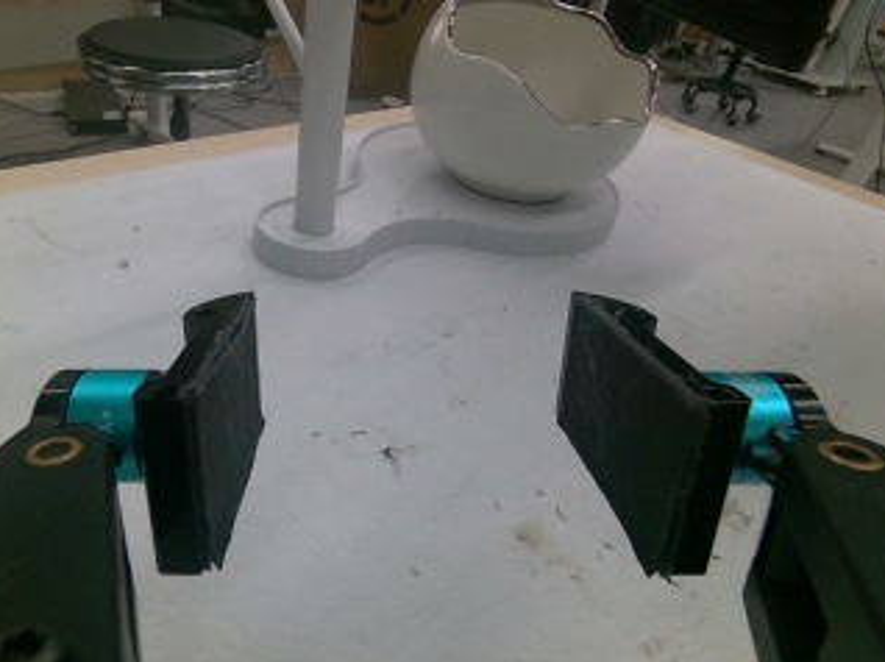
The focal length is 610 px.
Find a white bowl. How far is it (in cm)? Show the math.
Pixel: (541, 137)
Edges: (411, 77), (646, 124)
Size in pixels = √((646 − 411)² + (124 − 77)²) = 240 px
True size ≈ 12.7 cm
Distance = focal length × true size ÷ size in pixels = 610 × 12.7 ÷ 240 = 32.3 cm
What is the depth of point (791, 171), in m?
0.52
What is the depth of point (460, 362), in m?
0.25
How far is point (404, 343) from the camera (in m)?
0.26
